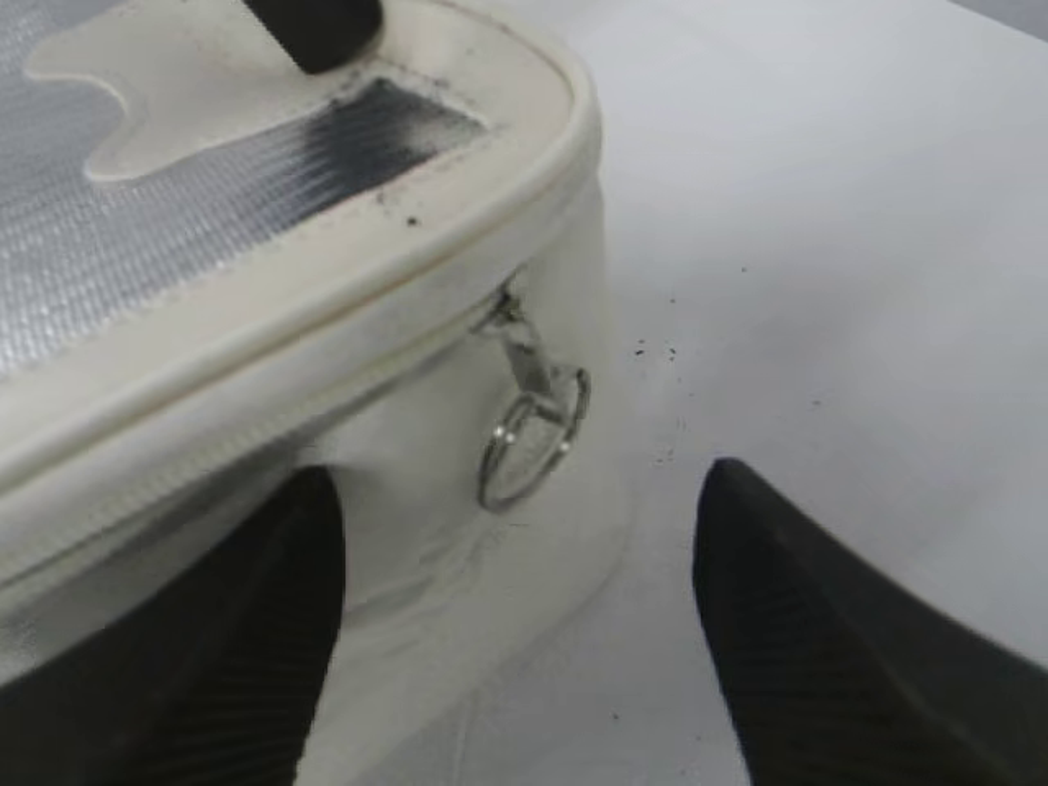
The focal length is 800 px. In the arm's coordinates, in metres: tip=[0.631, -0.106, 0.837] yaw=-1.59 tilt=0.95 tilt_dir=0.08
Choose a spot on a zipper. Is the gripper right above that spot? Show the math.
Zipper: pixel (248, 444)
Where the gripper would land: (575, 662)
Offset right in the picture ≈ -0.031 m
Offset up in the picture ≈ 0.004 m
Picture right, in the arm's axes = (cos(yaw), sin(yaw)) = (cos(-1.59), sin(-1.59)) = (-0.019, -1.000)
Picture up, in the arm's axes = (-sin(yaw), cos(yaw)) = (1.000, -0.019)
Move = offset right × picture right + offset up × picture up = -0.031 × (-0.019, -1.000) + 0.004 × (1.000, -0.019) = (0.005, 0.031) m
New position = tip + move = (0.631, -0.106) + (0.005, 0.031) = (0.636, -0.075) m
Distance to move = √(0.005² + 0.031²) = 0.031 m
Lined up (within 0.02 m)? 0.031 ≥ 0.02, so no
